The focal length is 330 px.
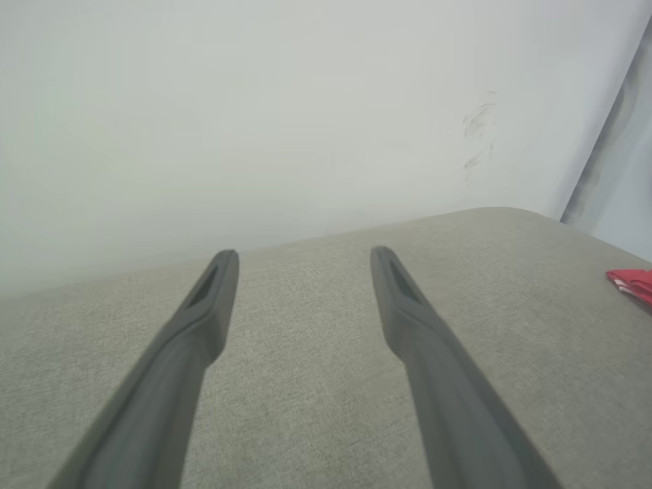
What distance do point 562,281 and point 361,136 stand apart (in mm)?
368

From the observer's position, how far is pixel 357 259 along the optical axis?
1.224 feet

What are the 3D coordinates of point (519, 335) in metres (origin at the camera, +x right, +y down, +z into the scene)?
(0.162, 0.076, 0.281)

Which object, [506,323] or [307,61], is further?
[307,61]

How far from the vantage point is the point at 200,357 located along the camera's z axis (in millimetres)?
76

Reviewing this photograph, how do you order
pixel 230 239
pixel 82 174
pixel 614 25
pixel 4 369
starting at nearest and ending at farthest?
pixel 4 369, pixel 82 174, pixel 230 239, pixel 614 25

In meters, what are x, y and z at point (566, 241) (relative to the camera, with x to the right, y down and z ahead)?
(0.337, -0.005, 0.464)

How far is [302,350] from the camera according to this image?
251 mm

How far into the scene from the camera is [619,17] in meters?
0.739

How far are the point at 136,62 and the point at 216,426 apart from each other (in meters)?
0.409

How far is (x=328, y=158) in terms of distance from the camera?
0.563 metres

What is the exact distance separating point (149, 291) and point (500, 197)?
0.823m

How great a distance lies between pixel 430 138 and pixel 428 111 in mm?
54

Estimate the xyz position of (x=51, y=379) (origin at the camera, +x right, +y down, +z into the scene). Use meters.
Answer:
(-0.183, 0.090, 0.216)

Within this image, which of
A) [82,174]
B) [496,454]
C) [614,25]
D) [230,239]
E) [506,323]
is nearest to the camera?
[496,454]

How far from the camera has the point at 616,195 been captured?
2.869ft

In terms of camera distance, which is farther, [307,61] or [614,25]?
[614,25]

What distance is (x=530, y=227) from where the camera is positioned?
1.628ft

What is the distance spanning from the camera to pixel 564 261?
16.02 inches

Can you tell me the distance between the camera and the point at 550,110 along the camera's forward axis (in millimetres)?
777

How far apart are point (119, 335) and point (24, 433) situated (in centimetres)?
8.2

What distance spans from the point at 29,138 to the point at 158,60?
0.176 m

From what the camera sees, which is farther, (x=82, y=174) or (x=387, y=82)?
(x=387, y=82)
